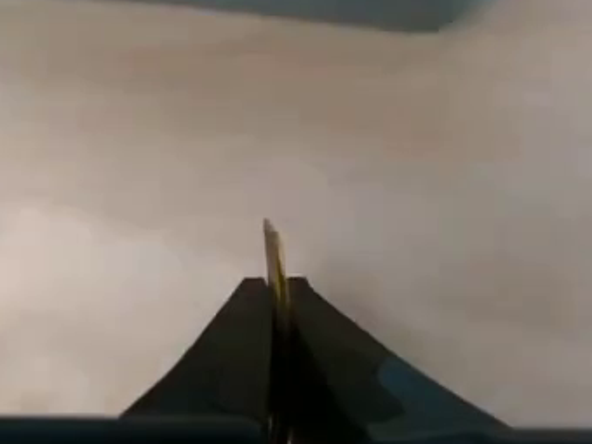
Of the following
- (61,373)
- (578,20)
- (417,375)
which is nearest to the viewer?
(417,375)

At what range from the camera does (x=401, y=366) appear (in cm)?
7.3

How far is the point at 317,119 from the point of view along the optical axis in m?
0.13

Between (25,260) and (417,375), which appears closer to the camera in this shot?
(417,375)

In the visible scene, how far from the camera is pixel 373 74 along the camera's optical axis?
12.4 centimetres

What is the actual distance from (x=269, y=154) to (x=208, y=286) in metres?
0.03

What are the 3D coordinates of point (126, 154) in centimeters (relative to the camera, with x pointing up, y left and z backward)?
(1.8, 4.4, -14.0)

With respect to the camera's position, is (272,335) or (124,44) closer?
(272,335)

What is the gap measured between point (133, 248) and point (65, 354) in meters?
0.03

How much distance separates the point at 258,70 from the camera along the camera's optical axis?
13.2 centimetres

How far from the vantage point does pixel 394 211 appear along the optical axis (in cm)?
11.9

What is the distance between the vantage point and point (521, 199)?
0.369 ft

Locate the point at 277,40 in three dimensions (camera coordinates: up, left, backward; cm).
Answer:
(4.3, 0.5, -13.2)

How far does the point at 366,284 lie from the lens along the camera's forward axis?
0.389 feet

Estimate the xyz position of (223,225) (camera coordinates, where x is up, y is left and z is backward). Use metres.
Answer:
(-0.001, 0.017, -0.130)

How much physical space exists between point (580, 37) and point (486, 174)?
0.03 m

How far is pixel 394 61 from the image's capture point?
0.404ft

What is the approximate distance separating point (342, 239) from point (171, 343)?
0.05m

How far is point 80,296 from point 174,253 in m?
0.03

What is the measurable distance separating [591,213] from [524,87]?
1.05 inches

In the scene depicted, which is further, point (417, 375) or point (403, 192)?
point (403, 192)

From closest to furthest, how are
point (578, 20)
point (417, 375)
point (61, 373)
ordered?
point (417, 375) < point (578, 20) < point (61, 373)

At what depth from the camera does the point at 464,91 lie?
0.387ft
